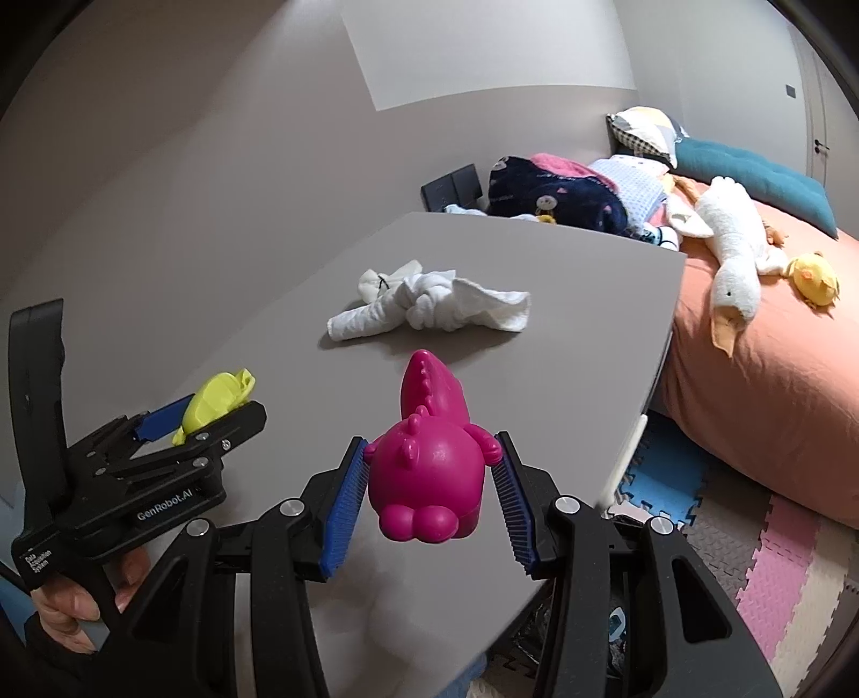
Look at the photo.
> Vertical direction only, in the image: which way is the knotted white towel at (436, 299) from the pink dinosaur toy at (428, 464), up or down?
Up.
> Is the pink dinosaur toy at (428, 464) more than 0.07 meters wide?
No.
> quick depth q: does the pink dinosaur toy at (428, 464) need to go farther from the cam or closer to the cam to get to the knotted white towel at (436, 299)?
Farther.
